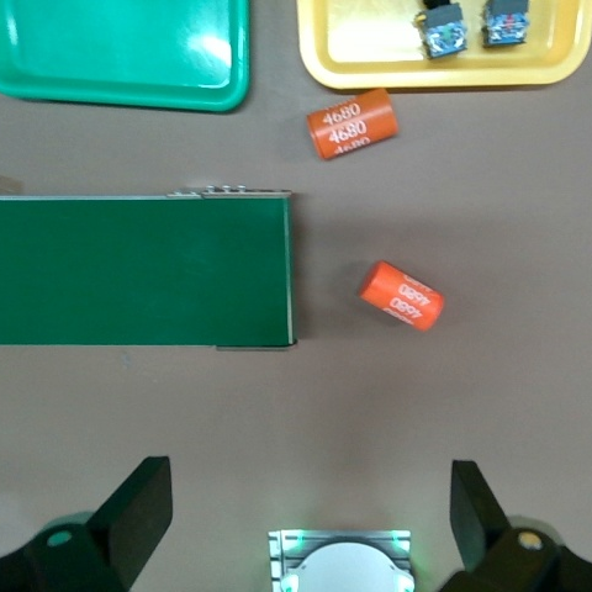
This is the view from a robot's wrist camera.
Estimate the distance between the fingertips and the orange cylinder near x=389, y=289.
34 cm.
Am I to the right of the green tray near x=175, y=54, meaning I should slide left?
Yes.
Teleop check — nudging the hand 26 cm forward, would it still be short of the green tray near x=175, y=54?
Yes.
